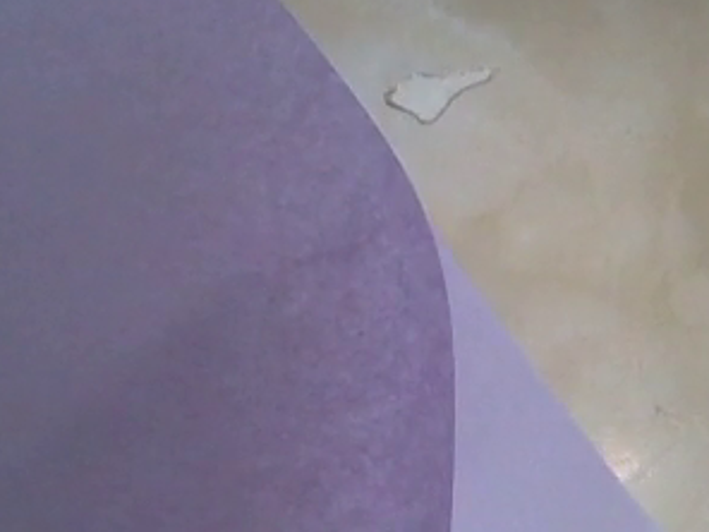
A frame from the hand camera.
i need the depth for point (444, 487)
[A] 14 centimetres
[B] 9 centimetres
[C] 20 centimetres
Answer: [A] 14 centimetres
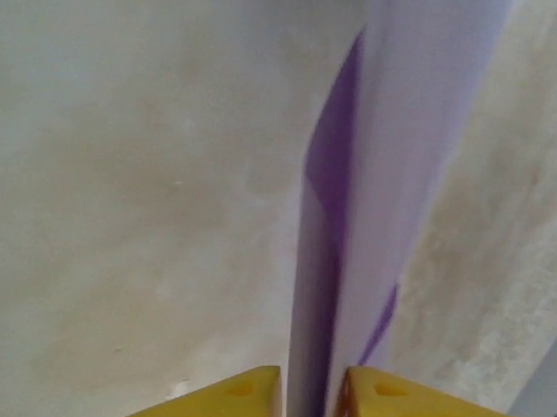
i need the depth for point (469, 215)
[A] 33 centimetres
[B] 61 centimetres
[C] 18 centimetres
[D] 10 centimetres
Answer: [C] 18 centimetres
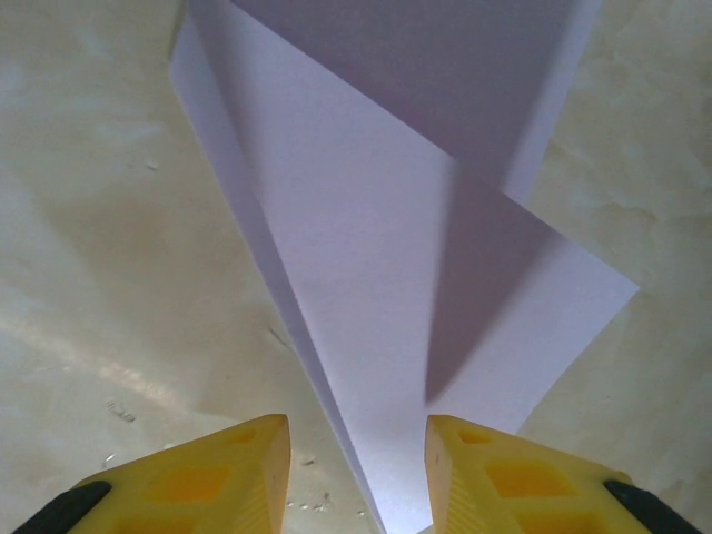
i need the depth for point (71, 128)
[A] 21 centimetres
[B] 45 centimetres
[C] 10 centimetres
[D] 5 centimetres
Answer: [C] 10 centimetres
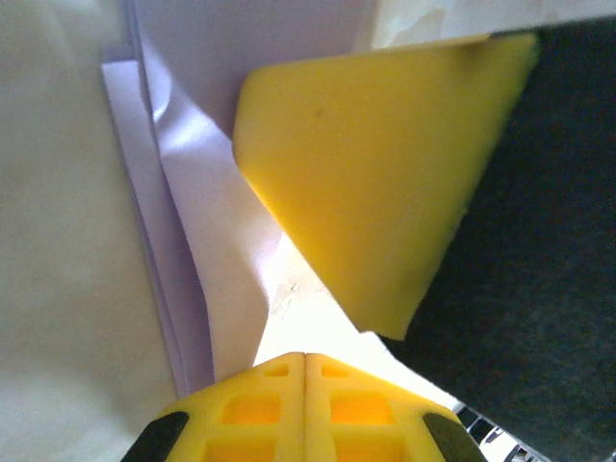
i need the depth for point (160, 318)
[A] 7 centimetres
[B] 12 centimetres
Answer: [A] 7 centimetres
